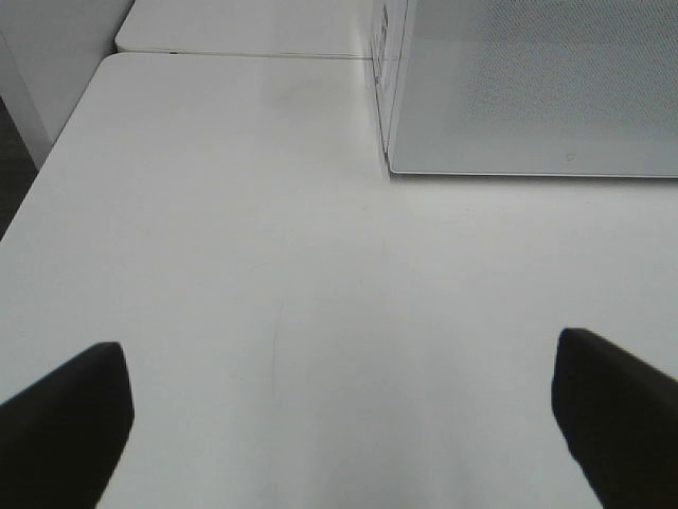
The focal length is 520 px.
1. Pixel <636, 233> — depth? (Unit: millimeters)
The depth is 508 mm.
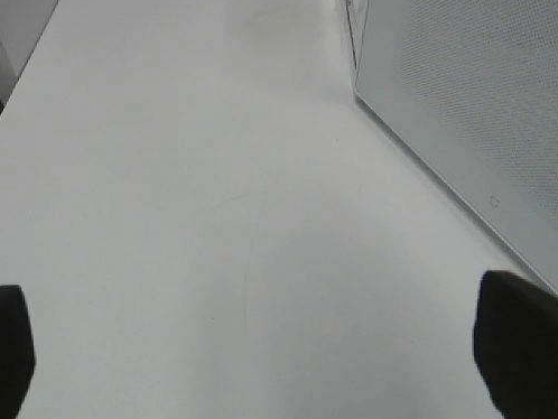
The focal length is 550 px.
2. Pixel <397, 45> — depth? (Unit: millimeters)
The depth is 450 mm.
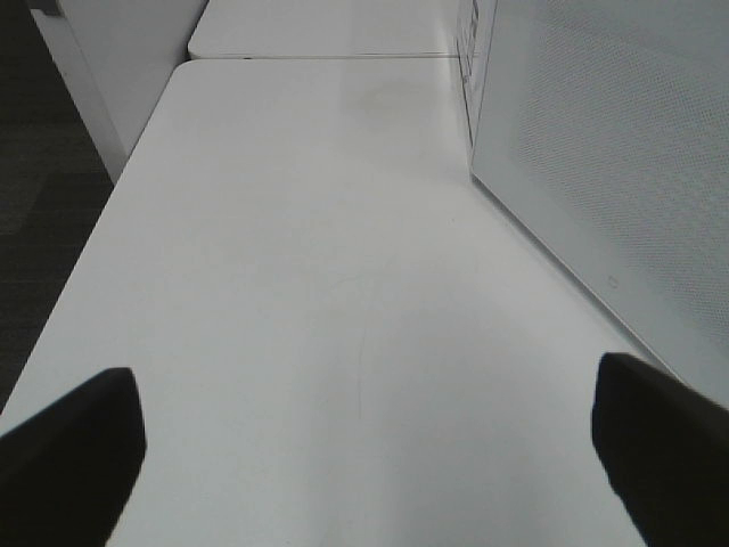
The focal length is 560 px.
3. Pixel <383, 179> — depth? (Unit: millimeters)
The depth is 550 mm.
